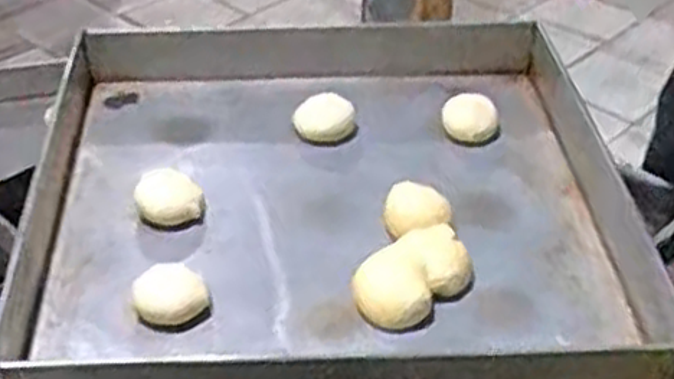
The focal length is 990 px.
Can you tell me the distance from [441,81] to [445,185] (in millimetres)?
169

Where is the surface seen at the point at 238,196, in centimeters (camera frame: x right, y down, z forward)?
(-8.6, 0.6, 86.3)

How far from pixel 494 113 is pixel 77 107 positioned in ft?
1.297

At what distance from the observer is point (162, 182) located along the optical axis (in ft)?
2.736

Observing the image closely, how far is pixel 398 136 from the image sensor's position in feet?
3.061

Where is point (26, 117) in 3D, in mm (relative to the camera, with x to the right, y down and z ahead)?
(-486, -113, 1531)

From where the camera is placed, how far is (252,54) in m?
0.995

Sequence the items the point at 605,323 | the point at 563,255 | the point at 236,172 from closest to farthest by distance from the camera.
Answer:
the point at 605,323
the point at 563,255
the point at 236,172

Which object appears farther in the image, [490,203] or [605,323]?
[490,203]

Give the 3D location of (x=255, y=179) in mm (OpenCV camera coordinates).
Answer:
(-73, -9, 887)

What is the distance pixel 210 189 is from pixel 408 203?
17.3cm

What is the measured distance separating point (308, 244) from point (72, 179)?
209mm

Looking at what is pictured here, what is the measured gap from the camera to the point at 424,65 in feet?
3.358

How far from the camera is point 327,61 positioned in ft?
3.301

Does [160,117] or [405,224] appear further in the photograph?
[160,117]

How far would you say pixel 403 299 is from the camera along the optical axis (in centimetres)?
74.1

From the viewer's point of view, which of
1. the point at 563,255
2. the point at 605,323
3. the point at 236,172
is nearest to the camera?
the point at 605,323

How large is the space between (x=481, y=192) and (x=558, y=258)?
10.8 centimetres

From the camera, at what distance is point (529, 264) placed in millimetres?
798

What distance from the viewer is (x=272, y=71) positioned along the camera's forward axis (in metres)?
0.996

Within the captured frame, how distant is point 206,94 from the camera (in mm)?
967

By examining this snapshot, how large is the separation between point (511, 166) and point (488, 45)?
0.601 feet
